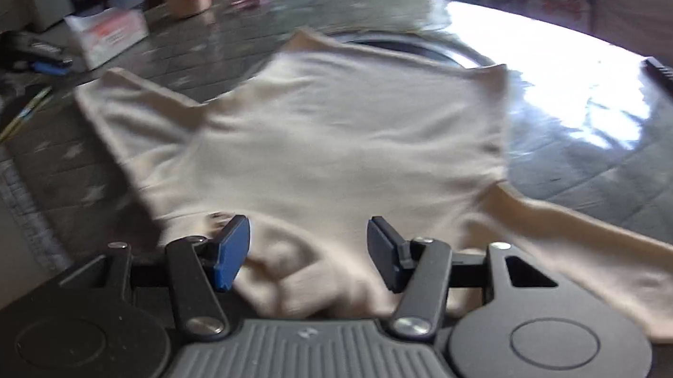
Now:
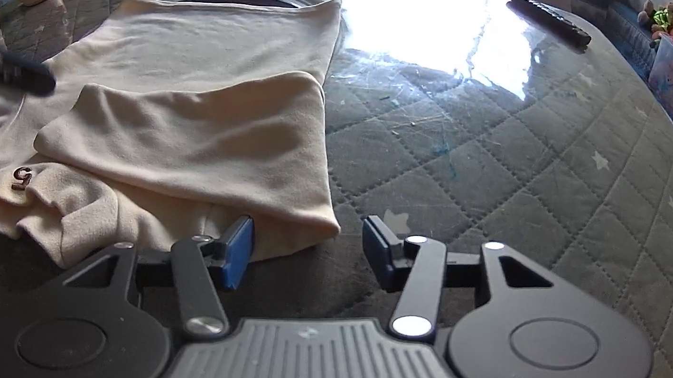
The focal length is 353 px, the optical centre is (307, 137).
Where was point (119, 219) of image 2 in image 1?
[346, 286]
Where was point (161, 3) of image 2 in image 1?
[332, 43]
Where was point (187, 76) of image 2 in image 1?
[379, 133]
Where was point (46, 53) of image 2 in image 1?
[211, 79]
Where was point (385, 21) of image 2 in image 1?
[546, 90]
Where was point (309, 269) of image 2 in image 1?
hidden
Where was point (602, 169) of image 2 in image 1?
out of view
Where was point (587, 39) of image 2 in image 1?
out of view
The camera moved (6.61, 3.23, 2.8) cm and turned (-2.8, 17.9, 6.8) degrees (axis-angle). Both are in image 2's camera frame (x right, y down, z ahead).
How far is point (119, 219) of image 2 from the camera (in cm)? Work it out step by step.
Same point in image 1: (346, 286)
Lens distortion: too large to triangulate
Estimated depth ≈ 15.5 cm
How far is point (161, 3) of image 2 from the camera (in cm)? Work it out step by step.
Same point in image 1: (332, 43)
Lens distortion: too large to triangulate
Estimated depth ≈ 40.5 cm
